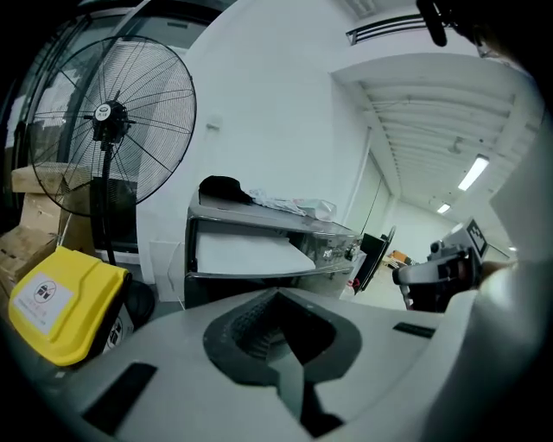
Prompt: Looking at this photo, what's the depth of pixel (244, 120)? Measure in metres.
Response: Approx. 0.766 m

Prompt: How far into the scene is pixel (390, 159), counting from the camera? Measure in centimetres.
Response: Approx. 223.7 cm

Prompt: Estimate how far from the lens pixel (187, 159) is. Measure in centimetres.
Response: Approx. 67.0 cm

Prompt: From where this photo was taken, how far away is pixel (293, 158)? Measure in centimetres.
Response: Approx. 107.5 cm

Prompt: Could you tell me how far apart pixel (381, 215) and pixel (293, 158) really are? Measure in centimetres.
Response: Approx. 388.1 cm

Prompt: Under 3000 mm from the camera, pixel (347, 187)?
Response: Yep

